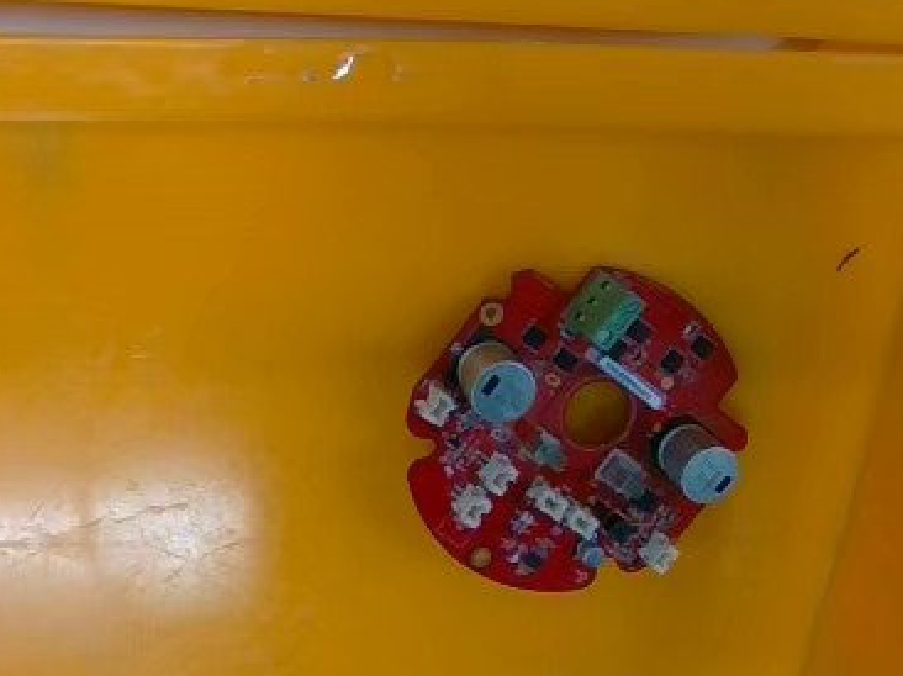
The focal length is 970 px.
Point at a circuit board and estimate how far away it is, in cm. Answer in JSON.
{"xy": [511, 469], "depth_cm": 25.1}
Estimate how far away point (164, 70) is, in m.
0.160
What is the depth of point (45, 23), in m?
0.161
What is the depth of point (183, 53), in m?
0.159
